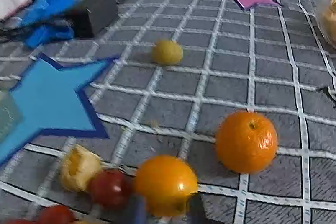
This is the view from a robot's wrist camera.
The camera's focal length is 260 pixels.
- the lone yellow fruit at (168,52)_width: 3 centimetres
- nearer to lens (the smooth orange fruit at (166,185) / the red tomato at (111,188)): the smooth orange fruit
